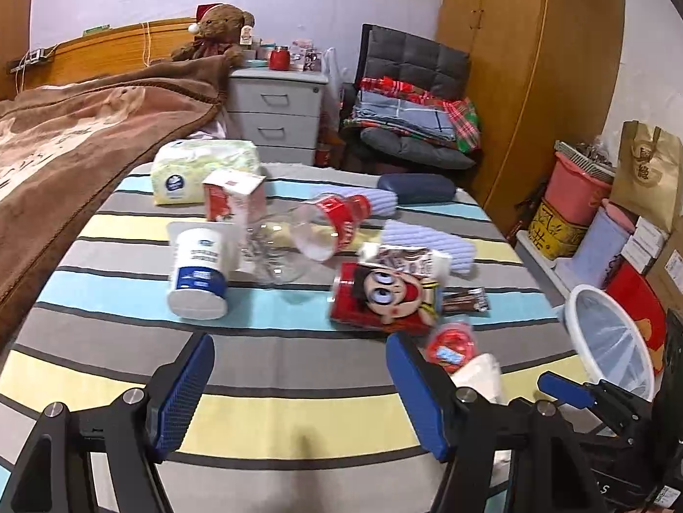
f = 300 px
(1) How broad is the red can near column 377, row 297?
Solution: 1.8 inches
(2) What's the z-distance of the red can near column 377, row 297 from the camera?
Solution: 8.2 inches
